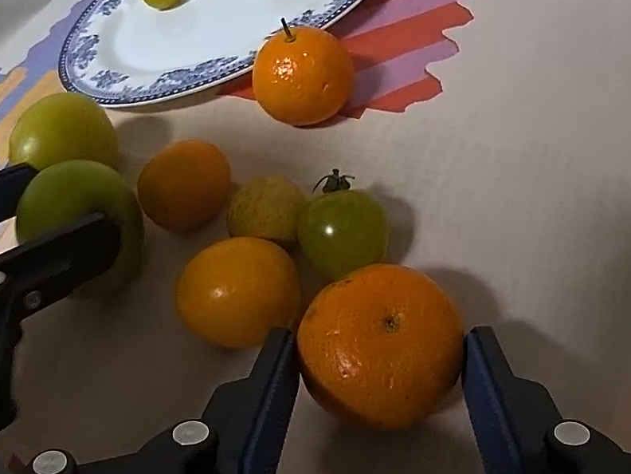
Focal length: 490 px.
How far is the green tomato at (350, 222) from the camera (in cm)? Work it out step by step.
Real size ≈ 2.7 cm
Edges: (316, 268), (372, 195)
Apparent size = √((372 − 316)² + (268 − 195)²) = 92 px
Depth = focal length × real size / apparent size = 490 × 2.7 / 92 = 14.4 cm
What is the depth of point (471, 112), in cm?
18.9
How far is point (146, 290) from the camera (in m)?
0.162
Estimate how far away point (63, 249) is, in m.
0.119
